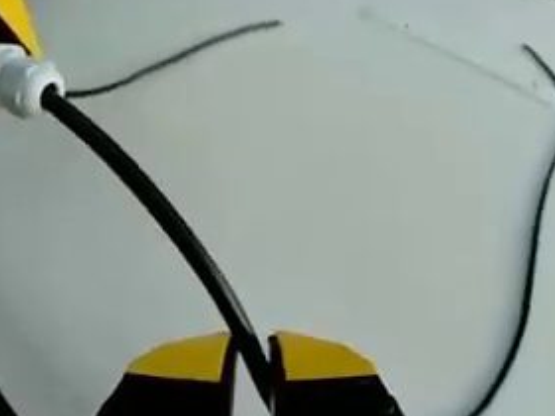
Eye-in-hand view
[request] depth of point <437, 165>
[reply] 34.6 cm
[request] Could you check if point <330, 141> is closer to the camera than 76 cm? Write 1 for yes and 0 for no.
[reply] 1
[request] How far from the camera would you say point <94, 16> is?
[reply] 47.0 cm
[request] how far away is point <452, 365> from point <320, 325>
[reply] 8.9 cm
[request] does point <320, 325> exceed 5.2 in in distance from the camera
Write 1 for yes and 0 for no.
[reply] 1
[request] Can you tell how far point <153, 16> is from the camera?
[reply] 47.8 cm
